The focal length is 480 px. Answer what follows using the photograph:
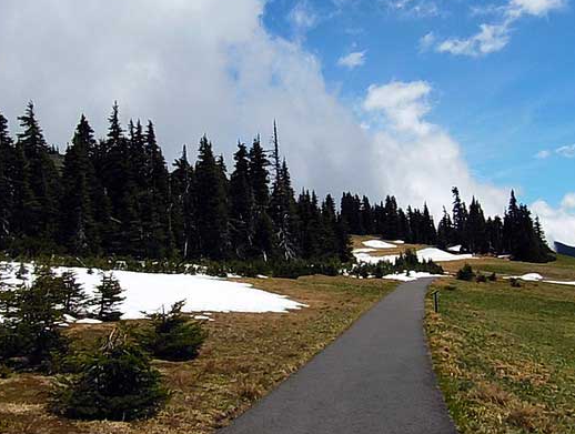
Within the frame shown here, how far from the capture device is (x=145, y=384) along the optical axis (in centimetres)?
959

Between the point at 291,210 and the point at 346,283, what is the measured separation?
23936mm

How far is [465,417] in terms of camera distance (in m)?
8.77

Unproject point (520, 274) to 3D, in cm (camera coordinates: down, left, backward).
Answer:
(938, -3721, -7643)

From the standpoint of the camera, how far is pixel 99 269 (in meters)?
32.6

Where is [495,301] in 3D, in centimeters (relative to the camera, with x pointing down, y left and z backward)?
(699, -1707, -3905)

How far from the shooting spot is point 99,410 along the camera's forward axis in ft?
29.4

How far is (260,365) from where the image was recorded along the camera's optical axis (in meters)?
13.7

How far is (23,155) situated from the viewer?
55.6 metres

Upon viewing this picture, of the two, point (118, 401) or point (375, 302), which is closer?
point (118, 401)

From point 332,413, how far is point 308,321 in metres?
15.1

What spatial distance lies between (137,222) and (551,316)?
145 ft

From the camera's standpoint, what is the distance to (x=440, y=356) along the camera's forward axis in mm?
14775

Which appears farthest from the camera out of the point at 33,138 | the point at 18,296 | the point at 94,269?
the point at 33,138

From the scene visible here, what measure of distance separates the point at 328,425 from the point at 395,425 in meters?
1.21

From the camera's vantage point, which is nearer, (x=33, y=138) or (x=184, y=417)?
(x=184, y=417)

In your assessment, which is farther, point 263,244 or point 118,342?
point 263,244

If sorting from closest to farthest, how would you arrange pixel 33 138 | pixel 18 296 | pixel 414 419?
pixel 414 419, pixel 18 296, pixel 33 138

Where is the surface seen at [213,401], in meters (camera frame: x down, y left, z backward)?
(4.04, 1.61, -10.29)

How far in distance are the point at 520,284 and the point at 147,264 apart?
4245 centimetres

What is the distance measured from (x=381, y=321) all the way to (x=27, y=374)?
16.5 metres

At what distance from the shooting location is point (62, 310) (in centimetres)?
1357

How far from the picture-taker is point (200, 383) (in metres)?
12.0
